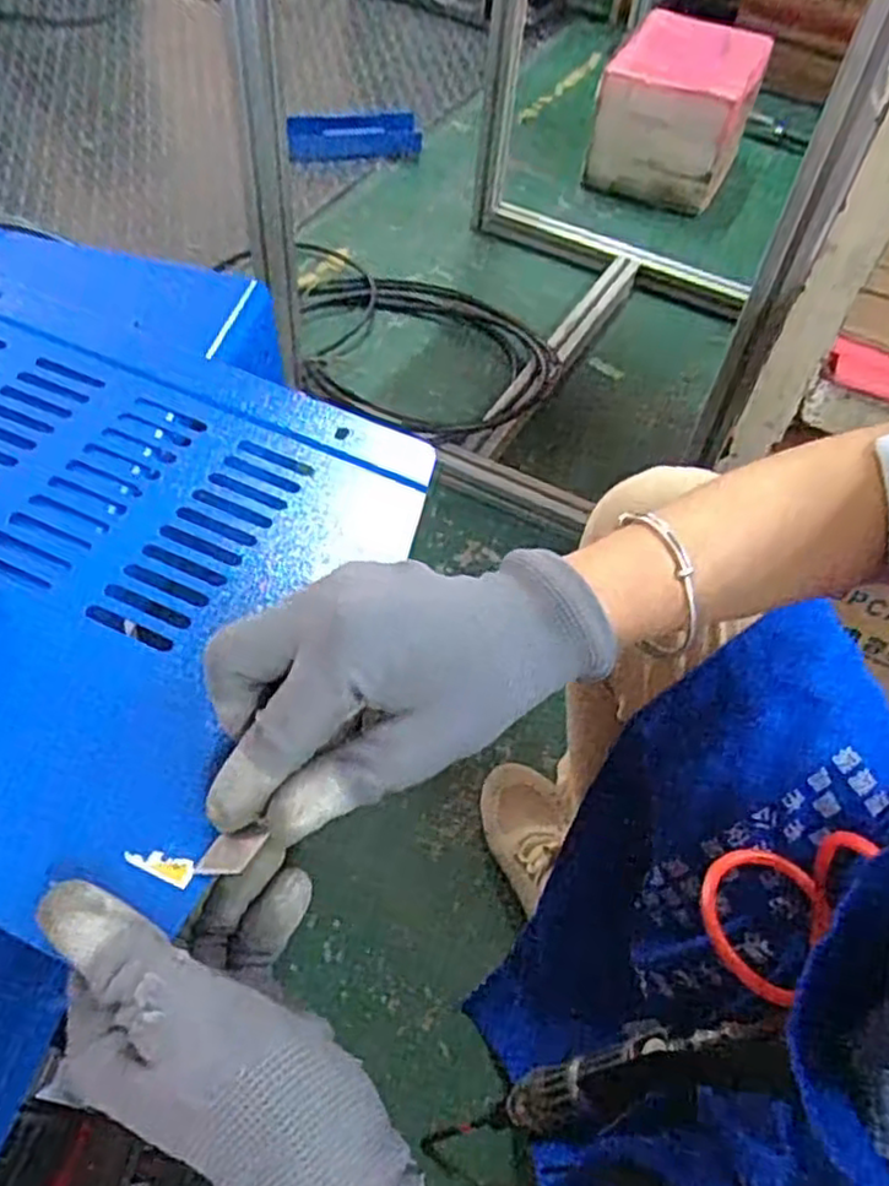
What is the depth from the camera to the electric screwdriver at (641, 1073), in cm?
56.5
